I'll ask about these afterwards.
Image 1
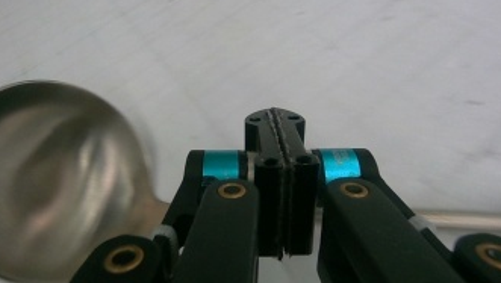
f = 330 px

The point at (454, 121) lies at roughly 5.0 inches from the camera.
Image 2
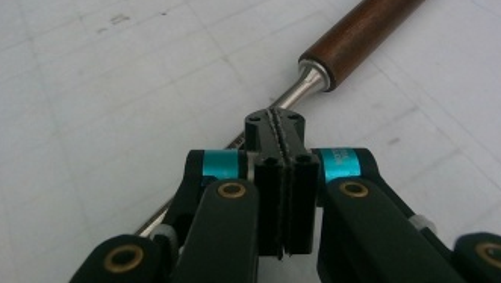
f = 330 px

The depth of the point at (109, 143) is 4.5 inches.
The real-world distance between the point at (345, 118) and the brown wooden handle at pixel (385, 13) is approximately 1.8 inches.
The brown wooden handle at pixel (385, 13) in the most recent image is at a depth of 5.0 inches.
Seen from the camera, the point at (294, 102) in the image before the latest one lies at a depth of 5.7 inches.
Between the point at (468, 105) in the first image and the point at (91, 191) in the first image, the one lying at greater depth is the point at (468, 105) in the first image.
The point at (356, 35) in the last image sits 4.8 inches from the camera.
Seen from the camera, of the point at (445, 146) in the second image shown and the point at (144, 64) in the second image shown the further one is the point at (144, 64) in the second image shown.
